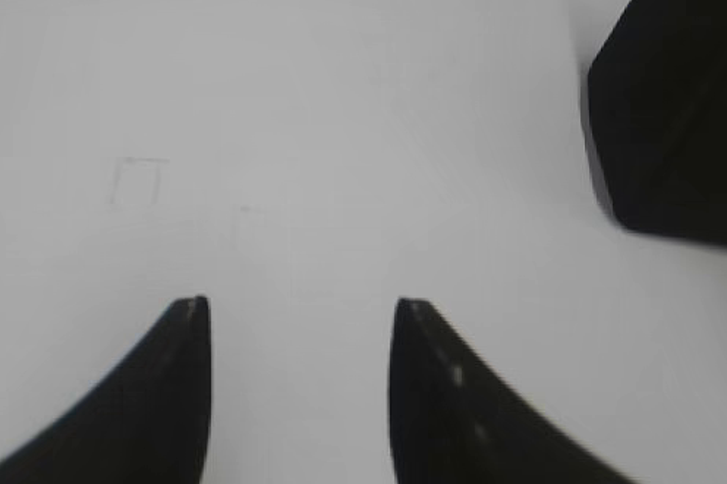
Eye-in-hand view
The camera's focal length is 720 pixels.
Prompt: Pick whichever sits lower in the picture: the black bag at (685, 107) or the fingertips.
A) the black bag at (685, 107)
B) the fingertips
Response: B) the fingertips

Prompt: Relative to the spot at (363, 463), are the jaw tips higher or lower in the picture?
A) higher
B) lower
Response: A) higher

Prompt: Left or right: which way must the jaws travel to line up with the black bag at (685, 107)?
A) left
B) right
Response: B) right

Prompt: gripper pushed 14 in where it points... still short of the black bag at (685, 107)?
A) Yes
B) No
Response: B) No

